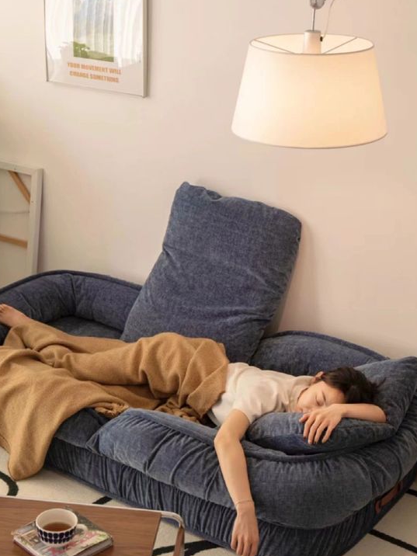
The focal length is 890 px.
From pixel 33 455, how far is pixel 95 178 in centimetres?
133

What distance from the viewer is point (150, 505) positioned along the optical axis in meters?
2.70

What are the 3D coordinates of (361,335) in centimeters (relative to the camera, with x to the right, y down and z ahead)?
(56, 21, 327)

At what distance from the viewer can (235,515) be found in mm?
2533

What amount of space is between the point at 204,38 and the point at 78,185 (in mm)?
877

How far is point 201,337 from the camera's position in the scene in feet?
10.7

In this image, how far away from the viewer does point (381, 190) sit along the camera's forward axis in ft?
10.1

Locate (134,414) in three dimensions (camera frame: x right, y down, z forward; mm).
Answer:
(-231, 426, 2758)

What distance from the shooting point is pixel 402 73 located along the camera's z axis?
294 centimetres

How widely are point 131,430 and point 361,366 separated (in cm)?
82

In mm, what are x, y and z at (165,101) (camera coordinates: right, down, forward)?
(-164, -678, 3436)

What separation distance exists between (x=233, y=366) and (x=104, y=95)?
1288 millimetres

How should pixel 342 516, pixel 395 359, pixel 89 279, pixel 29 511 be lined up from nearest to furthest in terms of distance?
pixel 29 511 → pixel 342 516 → pixel 395 359 → pixel 89 279

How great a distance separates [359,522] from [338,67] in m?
1.34

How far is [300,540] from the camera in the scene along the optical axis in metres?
2.49

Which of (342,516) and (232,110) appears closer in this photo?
(342,516)

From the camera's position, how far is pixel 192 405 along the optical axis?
2909mm

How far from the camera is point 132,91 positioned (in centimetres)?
348

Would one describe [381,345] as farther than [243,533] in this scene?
Yes

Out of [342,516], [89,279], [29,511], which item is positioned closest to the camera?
[29,511]

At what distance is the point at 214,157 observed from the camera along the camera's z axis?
11.1 feet

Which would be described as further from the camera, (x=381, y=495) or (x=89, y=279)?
(x=89, y=279)

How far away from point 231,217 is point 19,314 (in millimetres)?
899
